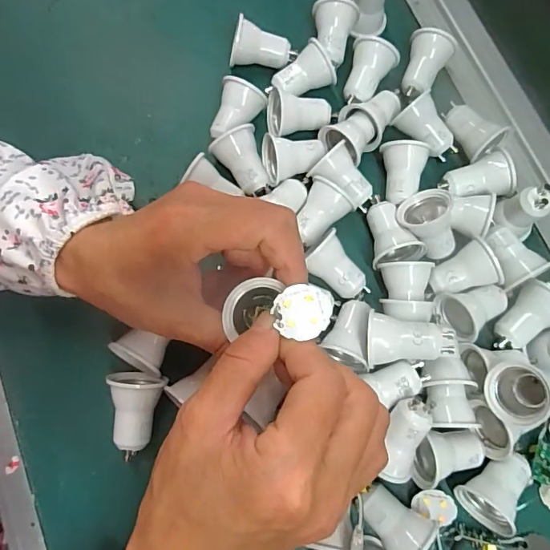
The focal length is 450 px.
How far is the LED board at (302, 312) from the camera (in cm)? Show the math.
Endpoints: (270, 312), (333, 312)
Actual size ≈ 2.6 cm
Size in the image = 333 - 270 = 63 px
Depth = focal length * actual size / size in the image = 450 * 2.6 / 63 = 18.6 cm
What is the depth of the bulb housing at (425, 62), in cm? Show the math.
Endpoints: (426, 27), (411, 96)
Actual size ≈ 5.1 cm
Size in the image = sqrt((426 - 411)^2 + (96 - 27)^2) = 71 px
Depth = focal length * actual size / size in the image = 450 * 5.1 / 71 = 32.3 cm
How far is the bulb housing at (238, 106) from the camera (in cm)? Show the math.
Endpoints: (231, 75), (215, 138)
Actual size ≈ 4.4 cm
Size in the image = sqrt((231 - 215)^2 + (138 - 75)^2) = 65 px
Depth = focal length * actual size / size in the image = 450 * 4.4 / 65 = 30.5 cm
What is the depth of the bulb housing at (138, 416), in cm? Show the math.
Endpoints: (127, 371), (127, 461)
Actual size ≈ 5.2 cm
Size in the image = 461 - 371 = 90 px
Depth = focal length * actual size / size in the image = 450 * 5.2 / 90 = 26.0 cm
